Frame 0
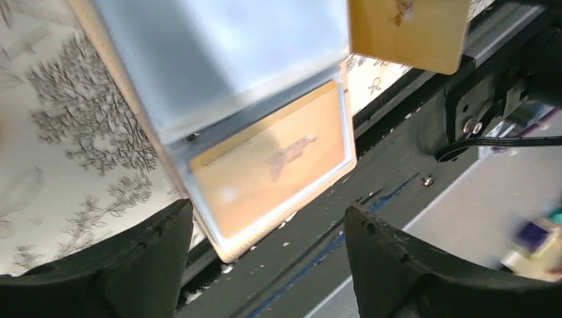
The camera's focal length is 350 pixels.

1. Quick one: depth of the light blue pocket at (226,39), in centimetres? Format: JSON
{"result_cm": 13.5}
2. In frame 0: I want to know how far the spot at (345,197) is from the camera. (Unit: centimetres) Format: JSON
{"result_cm": 24.5}
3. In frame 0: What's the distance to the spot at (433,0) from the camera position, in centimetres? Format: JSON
{"result_cm": 13.3}
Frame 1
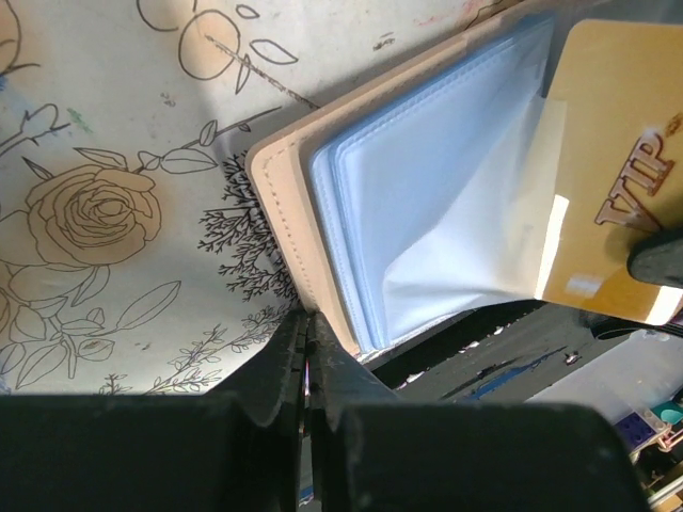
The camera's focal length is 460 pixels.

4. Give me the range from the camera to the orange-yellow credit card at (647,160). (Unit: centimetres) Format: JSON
{"result_cm": 11.5}
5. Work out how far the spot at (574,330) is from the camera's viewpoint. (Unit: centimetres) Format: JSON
{"result_cm": 28.0}
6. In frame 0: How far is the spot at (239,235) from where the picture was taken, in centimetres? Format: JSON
{"result_cm": 19.0}
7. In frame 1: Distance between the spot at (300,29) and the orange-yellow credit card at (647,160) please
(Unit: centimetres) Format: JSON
{"result_cm": 8.8}
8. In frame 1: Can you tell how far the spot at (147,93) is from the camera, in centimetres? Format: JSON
{"result_cm": 8.4}
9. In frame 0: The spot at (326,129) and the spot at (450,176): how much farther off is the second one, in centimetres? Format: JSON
{"result_cm": 12.5}
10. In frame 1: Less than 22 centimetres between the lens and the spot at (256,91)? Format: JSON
{"result": true}
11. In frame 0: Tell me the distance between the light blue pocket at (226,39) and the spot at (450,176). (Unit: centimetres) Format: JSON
{"result_cm": 25.6}
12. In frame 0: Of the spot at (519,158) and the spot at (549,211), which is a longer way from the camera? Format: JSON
{"result": "spot at (549,211)"}
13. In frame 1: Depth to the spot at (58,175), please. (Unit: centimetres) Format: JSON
{"result_cm": 8.5}
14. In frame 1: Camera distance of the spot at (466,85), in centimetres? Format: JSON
{"result_cm": 11.1}
